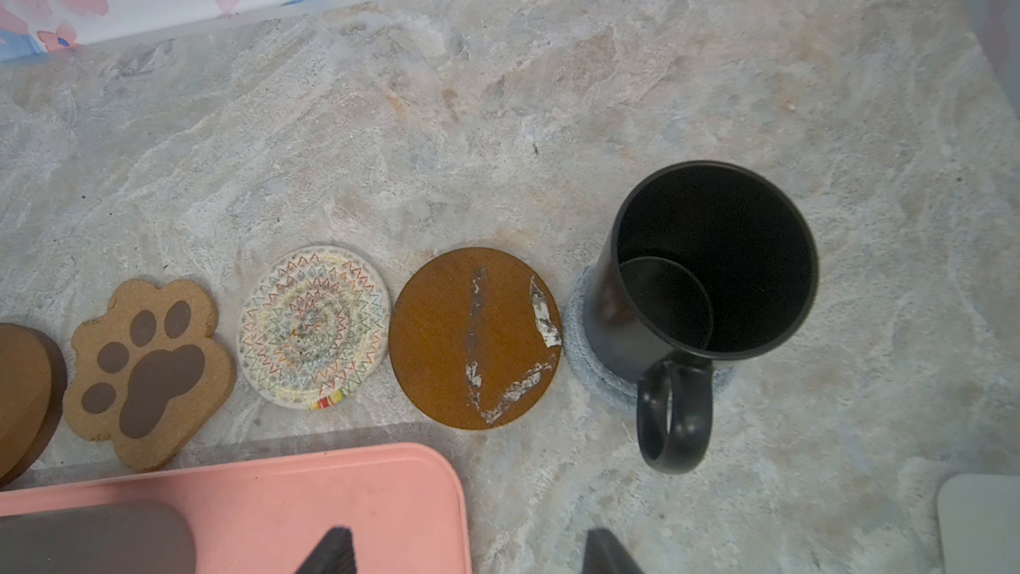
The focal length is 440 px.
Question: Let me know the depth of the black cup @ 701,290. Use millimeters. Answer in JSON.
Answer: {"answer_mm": 265}

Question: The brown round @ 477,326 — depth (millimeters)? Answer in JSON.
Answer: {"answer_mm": 278}

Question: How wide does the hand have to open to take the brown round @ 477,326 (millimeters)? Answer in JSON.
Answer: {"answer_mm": 107}

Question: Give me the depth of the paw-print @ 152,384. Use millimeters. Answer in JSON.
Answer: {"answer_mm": 299}

